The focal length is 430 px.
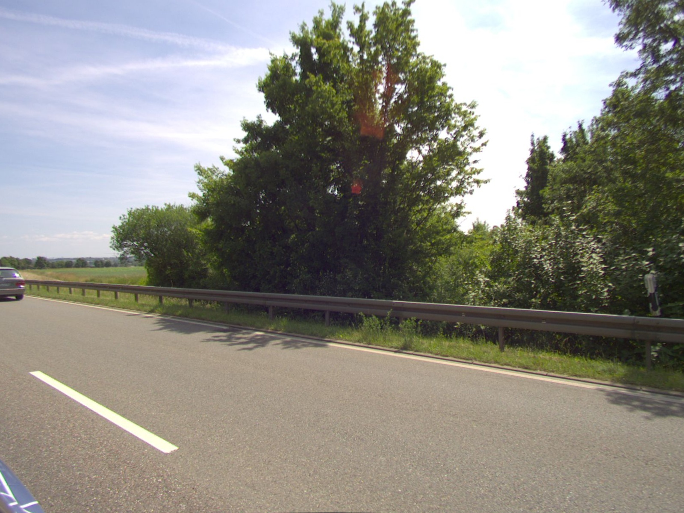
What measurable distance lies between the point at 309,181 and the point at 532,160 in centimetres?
1547

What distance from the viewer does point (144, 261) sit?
34.1 m

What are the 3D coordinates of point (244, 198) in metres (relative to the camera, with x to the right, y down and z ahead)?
(-3.27, -1.89, 14.16)

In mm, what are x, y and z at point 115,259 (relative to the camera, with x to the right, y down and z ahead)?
(-19926, 225, 37095)

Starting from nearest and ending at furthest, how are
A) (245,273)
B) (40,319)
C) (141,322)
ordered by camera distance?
(141,322), (40,319), (245,273)

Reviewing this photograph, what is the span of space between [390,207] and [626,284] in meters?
6.83

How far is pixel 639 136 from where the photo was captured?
28.3 feet

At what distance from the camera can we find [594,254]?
8.54m

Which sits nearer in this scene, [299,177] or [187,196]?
[299,177]

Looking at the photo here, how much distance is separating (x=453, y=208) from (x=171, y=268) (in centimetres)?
2986

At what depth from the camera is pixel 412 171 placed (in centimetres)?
1258

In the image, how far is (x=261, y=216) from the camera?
14916 mm

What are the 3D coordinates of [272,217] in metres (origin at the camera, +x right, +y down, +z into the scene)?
(-2.29, -1.24, 13.98)

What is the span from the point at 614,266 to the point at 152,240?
32.3 metres

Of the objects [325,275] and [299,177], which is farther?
[325,275]

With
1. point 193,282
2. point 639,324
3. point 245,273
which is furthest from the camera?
point 193,282

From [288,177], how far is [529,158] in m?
16.3

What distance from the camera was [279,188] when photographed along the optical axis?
13.5 meters

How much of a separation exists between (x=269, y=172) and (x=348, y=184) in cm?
278

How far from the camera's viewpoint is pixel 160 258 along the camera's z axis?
37.8 metres

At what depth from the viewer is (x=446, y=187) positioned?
41.0 feet

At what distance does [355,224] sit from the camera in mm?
12539

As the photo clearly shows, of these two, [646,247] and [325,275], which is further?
[325,275]
